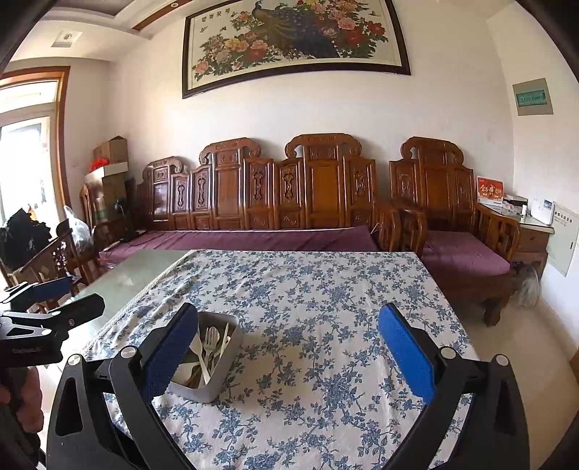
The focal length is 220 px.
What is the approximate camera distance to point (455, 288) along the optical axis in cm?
81.9

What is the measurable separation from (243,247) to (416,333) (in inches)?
48.77

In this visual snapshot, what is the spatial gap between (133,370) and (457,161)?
1.815 metres

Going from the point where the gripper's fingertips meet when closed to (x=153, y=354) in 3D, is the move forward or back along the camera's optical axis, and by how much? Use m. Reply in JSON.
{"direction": "back", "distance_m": 0.061}

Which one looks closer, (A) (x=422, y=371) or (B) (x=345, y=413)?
(A) (x=422, y=371)

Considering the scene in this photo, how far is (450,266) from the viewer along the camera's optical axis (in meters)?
0.833

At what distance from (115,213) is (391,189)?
7.564ft

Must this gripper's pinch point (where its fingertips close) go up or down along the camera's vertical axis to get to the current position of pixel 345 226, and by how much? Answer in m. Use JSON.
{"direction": "up", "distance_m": 0.152}

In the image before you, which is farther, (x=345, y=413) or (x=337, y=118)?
(x=337, y=118)

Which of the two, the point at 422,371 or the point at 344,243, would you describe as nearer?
the point at 422,371

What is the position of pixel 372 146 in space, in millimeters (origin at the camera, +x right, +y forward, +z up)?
(583, 1359, 671)

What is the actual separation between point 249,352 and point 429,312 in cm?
46.0

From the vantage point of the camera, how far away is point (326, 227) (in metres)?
1.486

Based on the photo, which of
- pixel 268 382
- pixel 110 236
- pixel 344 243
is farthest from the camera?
pixel 110 236

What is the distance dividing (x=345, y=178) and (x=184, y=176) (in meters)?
1.280

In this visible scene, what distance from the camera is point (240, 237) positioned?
1.447 m

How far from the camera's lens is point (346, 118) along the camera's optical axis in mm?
1325

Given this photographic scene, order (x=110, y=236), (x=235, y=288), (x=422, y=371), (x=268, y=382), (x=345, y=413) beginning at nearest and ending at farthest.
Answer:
(x=422, y=371) → (x=345, y=413) → (x=268, y=382) → (x=235, y=288) → (x=110, y=236)

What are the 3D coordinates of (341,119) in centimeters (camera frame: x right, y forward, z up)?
(36.5, 133.7, 85.7)

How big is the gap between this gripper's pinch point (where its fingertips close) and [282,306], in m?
0.474

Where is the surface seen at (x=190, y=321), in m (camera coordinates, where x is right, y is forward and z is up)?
(-0.051, 0.103, -0.040)

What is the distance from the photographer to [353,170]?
4.542ft

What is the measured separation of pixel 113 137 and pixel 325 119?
2.247 metres

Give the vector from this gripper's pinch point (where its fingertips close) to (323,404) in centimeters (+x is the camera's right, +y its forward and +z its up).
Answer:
(6.0, 17.7, -23.9)

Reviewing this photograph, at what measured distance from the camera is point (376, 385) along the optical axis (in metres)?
0.325

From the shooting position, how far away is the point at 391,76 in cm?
112.2

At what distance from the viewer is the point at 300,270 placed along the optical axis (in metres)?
0.755
